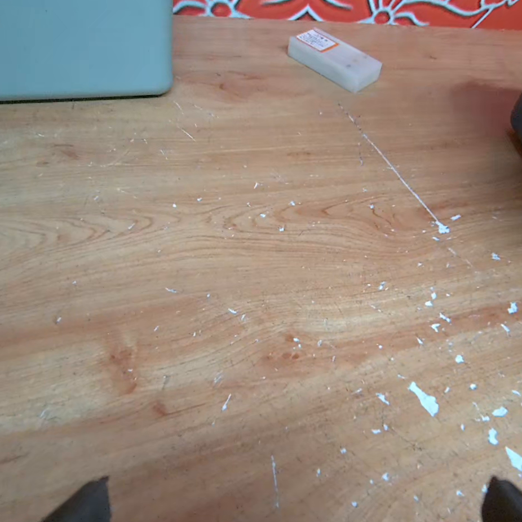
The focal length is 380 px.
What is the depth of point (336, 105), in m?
0.384
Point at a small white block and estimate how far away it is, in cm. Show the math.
Location: (345, 65)
Edges: (292, 36), (374, 81)
Span in pixels = sqrt((374 - 292)^2 + (81 - 36)^2) = 94 px
Actual span ≈ 10.3 cm
Distance = focal length * actual span / span in pixels = 380 * 10.3 / 94 = 41.6 cm
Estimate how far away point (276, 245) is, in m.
0.263
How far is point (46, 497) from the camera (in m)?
0.161
